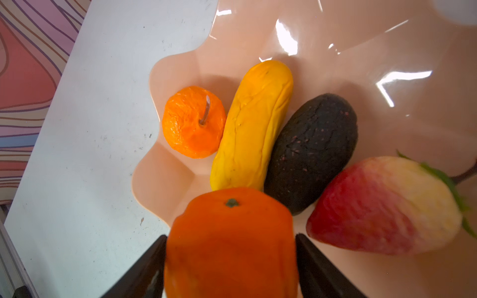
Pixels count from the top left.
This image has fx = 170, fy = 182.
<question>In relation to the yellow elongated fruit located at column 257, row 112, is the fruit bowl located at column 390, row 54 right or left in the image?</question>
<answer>right</answer>
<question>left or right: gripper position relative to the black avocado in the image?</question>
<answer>left</answer>
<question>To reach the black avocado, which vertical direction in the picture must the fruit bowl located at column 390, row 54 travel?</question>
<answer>down</answer>
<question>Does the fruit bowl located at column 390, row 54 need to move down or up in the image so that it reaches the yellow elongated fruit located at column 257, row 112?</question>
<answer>down</answer>
